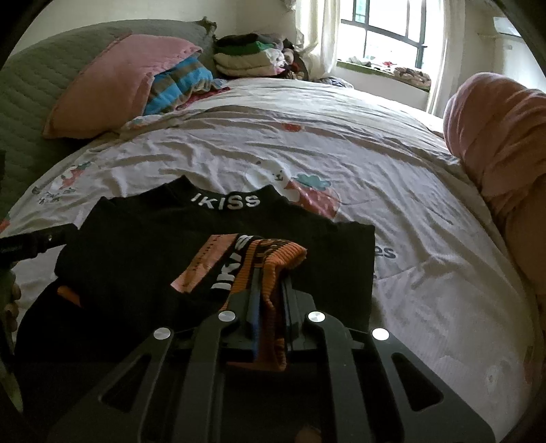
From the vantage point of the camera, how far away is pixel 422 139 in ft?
1.84

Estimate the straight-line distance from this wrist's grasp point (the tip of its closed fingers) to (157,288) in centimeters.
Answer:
11.6

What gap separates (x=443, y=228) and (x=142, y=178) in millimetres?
517

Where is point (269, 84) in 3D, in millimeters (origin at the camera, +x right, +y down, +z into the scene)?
(-13, -839, 1056)

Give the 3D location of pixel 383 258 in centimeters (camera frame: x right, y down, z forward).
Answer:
(13.2, 4.1, 22.0)

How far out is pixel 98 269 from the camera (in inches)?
6.62

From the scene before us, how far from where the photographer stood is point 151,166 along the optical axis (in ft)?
1.15

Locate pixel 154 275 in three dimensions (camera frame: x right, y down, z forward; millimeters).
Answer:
(-115, 51, 178)

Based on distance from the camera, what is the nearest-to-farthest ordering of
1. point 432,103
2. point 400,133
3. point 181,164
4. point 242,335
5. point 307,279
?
1. point 242,335
2. point 307,279
3. point 181,164
4. point 400,133
5. point 432,103

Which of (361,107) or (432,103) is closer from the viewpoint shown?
(361,107)

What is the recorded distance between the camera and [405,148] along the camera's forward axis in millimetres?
424

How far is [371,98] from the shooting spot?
1.01m

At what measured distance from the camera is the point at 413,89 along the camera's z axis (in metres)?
1.73

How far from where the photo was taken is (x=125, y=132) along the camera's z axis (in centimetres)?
45.3

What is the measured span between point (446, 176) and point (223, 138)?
1.712ft

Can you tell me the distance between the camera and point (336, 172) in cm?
33.9

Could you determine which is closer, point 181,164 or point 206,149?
point 181,164

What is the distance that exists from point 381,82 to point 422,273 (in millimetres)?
2673

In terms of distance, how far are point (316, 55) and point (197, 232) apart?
2.42 meters

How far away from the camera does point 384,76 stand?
5.827 ft

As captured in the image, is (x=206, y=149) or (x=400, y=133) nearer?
(x=206, y=149)

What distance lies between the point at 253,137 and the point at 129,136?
37.1 centimetres

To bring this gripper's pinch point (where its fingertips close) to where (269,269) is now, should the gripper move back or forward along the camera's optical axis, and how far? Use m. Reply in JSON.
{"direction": "back", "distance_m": 0.026}

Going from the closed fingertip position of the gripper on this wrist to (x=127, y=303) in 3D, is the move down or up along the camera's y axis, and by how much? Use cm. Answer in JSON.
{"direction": "down", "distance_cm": 3.6}

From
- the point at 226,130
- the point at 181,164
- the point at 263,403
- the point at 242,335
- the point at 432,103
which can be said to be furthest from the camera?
the point at 432,103

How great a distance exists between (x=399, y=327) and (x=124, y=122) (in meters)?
0.76

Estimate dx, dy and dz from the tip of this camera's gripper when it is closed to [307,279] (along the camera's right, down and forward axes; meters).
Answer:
(0.032, 0.015, 0.058)
